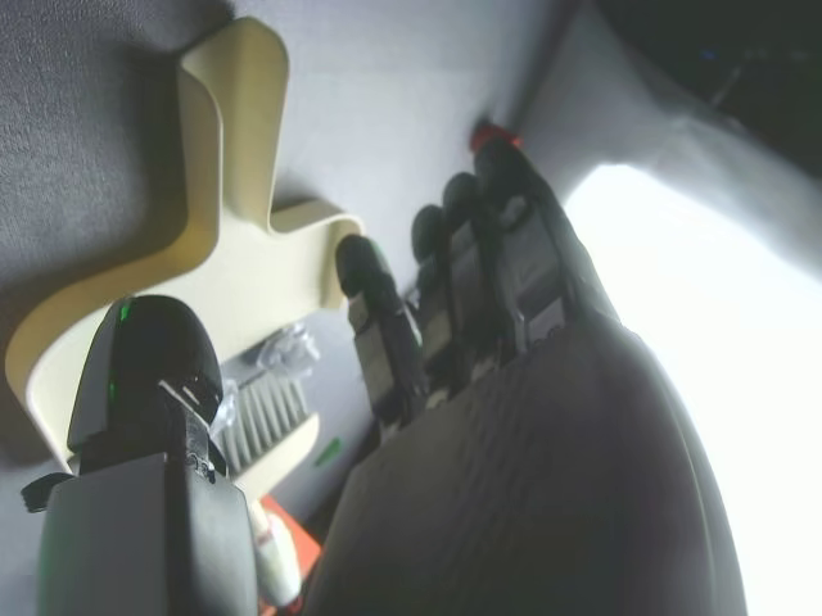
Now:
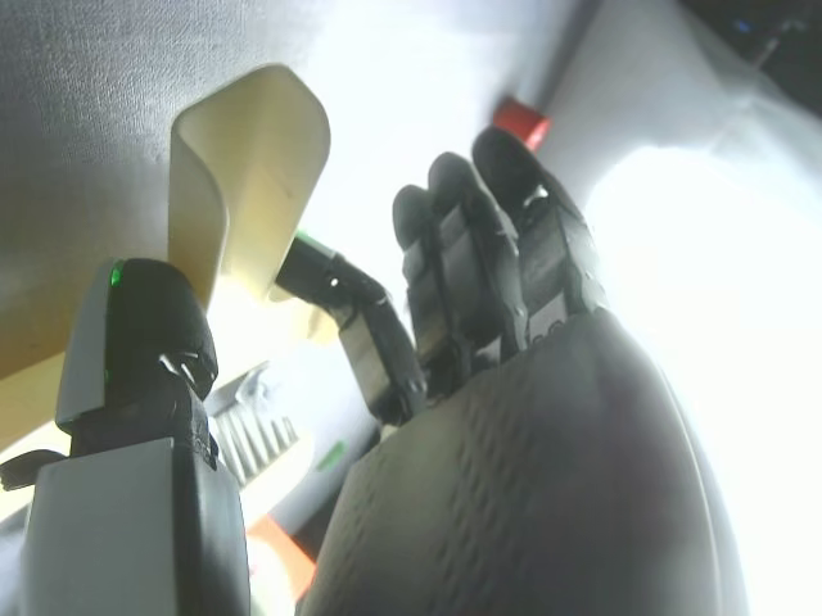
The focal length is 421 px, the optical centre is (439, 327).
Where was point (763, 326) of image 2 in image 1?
[710, 314]
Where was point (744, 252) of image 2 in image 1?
[688, 249]
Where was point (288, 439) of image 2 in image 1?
[297, 417]
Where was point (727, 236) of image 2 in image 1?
[674, 236]
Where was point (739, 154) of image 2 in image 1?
[678, 166]
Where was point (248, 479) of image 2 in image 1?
[263, 452]
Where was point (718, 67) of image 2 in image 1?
[658, 94]
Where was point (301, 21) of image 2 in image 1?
[326, 68]
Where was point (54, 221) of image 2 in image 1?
[153, 211]
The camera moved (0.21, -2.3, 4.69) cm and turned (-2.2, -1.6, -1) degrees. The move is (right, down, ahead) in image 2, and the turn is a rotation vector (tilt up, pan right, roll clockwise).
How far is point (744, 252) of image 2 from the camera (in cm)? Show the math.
Match in image 1: (688, 249)
Lens distortion: small
With the camera's turn undone = (688, 249) rotated by (2.2, 1.6, 1) degrees = (708, 235)
Shift in x = 708 - 744 = -36 px
Pixels from centre = 708 - 439 = 269 px
Depth = (focal length × move right - pixels from centre × move ahead) / shift = (421 × 0.21 - 269 × 4.69) / (-36) = (88.41 - 1261.61) / (-36) = -1173.2 / (-36) = 32.6 cm
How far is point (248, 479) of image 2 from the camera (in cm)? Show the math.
Match in image 1: (263, 452)
Lens distortion: small
With the camera's turn undone = (263, 452) rotated by (2.2, 1.6, 1) degrees = (276, 430)
Shift in y = 430 - 479 = -49 px
Pixels from centre = 430 - 327 = 103 px
Depth = (focal length × move down - pixels from centre × move ahead) / shift = (421 × (-2.3) - 103 × 4.69) / (-49) = (-968.3 - 483.07) / (-49) = -1451.37 / (-49) = 29.6 cm
